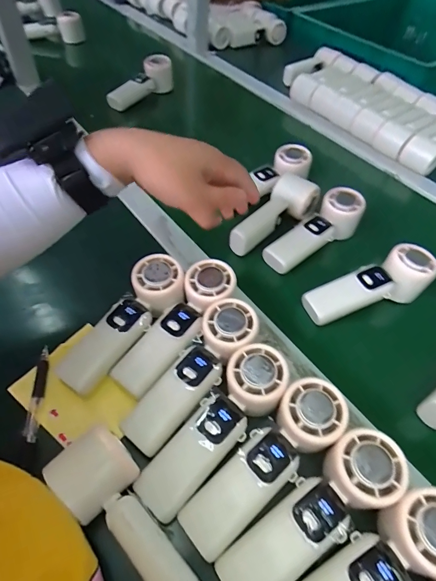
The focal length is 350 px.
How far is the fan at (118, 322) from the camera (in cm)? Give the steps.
Edges: (178, 263), (60, 380)
True span ≈ 17.5 cm
Span in pixels = sqrt((178 - 60)^2 + (380 - 263)^2) = 166 px
Distance from the camera = focal length * true span / span in pixels = 350 * 17.5 / 166 = 36.9 cm
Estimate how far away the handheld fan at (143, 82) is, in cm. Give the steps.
Edges: (106, 96), (172, 68)
True span ≈ 14.4 cm
Span in pixels = sqrt((172 - 106)^2 + (96 - 68)^2) = 72 px
Distance from the camera = focal length * true span / span in pixels = 350 * 14.4 / 72 = 70.0 cm
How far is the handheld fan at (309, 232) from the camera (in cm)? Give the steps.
Edges: (274, 271), (360, 193)
True span ≈ 16.2 cm
Span in pixels = sqrt((360 - 274)^2 + (271 - 193)^2) = 116 px
Distance from the camera = focal length * true span / span in pixels = 350 * 16.2 / 116 = 48.9 cm
